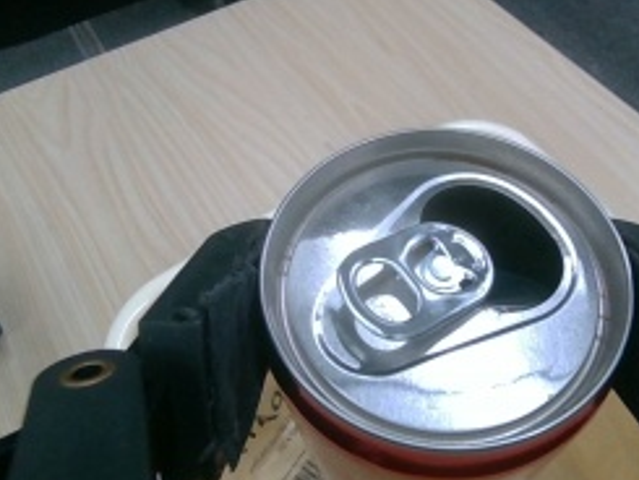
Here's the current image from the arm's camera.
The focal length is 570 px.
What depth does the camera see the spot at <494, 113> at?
40.0 centimetres
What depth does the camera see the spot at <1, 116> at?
43.6 centimetres
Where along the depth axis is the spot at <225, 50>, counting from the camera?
45.7 centimetres
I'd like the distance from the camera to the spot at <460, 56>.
43.5 centimetres
